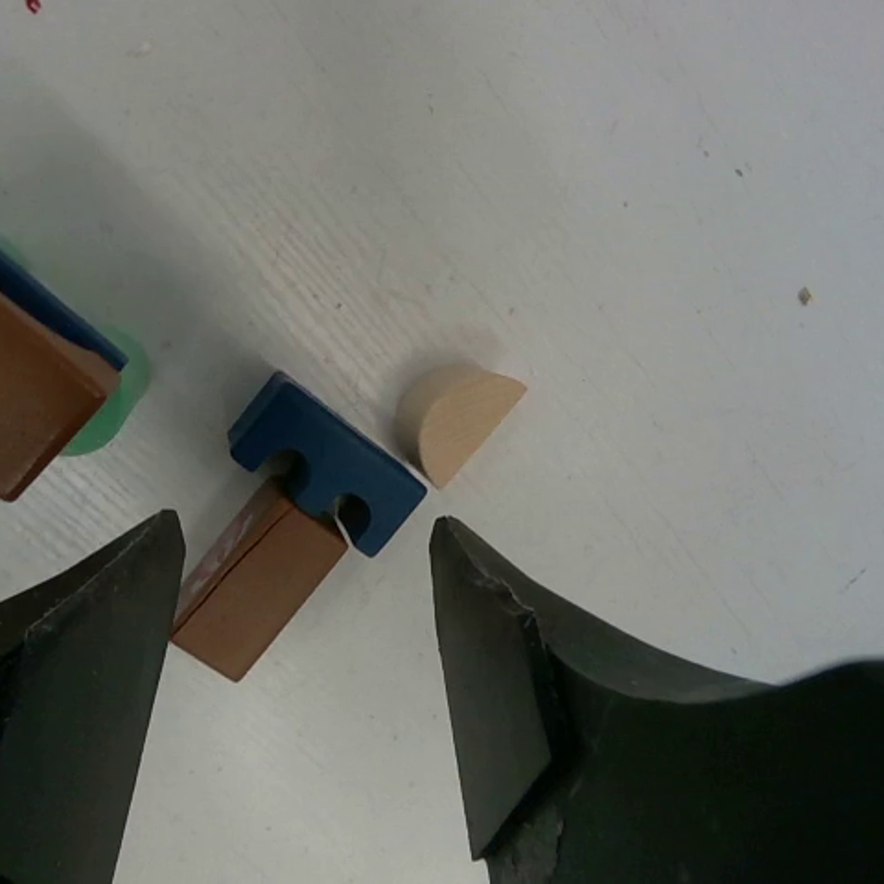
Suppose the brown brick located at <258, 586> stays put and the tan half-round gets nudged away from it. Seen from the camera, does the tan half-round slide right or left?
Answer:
right
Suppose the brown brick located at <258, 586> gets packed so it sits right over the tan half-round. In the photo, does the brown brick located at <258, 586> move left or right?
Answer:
right
